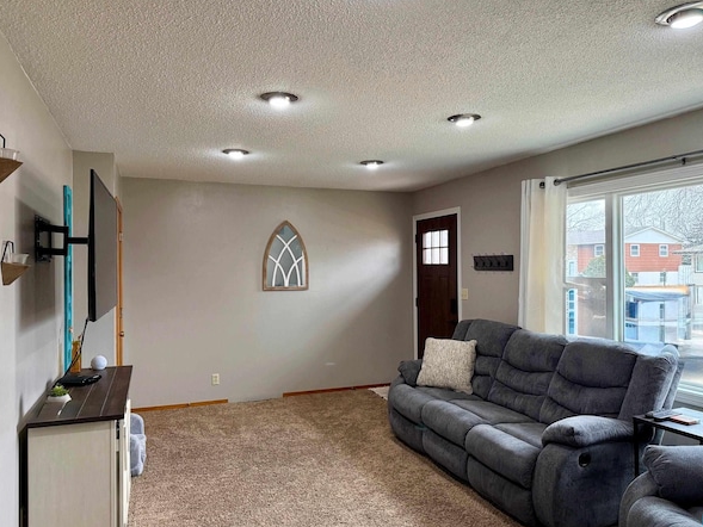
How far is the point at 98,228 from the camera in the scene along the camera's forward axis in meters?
2.54

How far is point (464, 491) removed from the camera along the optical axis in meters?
3.32

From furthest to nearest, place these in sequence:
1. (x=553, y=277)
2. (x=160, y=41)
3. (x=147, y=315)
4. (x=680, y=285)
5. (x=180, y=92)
(x=147, y=315) > (x=553, y=277) > (x=680, y=285) > (x=180, y=92) > (x=160, y=41)

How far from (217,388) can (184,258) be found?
4.74 ft

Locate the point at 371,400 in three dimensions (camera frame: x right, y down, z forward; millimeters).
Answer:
(221, 1487, 5571)

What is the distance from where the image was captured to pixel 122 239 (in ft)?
16.7

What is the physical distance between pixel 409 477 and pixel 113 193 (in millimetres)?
3243

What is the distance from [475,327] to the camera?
4473 mm

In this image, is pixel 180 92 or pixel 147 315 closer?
pixel 180 92

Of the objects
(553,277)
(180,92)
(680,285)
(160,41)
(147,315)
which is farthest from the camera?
(147,315)

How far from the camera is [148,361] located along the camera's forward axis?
17.2 ft

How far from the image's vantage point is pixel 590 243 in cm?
389

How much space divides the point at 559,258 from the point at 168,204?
150 inches

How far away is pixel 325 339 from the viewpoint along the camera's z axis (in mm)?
6008

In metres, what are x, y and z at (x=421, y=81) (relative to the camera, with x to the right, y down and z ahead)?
(0.35, -0.91, 2.56)

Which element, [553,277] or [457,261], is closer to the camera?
[553,277]

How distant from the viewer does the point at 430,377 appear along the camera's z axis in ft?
14.3

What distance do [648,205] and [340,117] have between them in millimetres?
2159

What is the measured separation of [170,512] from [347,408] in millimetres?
2424

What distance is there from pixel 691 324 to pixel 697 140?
1126 millimetres

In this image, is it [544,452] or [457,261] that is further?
[457,261]

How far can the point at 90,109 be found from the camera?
294 cm

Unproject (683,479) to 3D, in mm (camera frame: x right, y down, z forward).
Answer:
(1375, 898, 2129)
